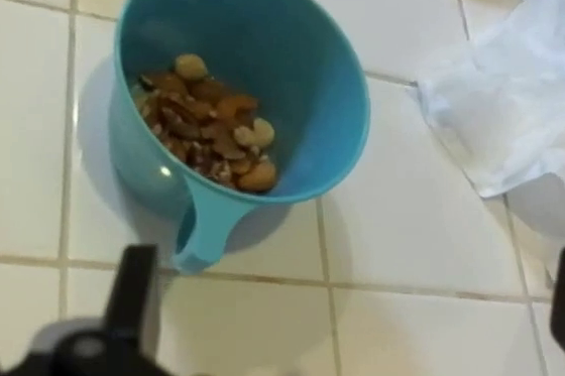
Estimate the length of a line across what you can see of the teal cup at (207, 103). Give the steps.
Real size ≈ 10.1 cm
Endpoints: (109, 161), (339, 27)
Size in the image = √((339 − 109)² + (161 − 27)²) = 266 px
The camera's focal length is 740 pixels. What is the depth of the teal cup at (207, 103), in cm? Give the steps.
Distance = focal length × real size ÷ size in the image = 740 × 10.1 ÷ 266 = 28.1 cm
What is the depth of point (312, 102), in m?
0.29
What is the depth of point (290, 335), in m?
0.29
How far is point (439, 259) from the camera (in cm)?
33.9
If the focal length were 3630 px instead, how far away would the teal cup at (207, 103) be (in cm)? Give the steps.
Distance = focal length × real size ÷ size in the image = 3630 × 10.1 ÷ 266 = 137.8 cm
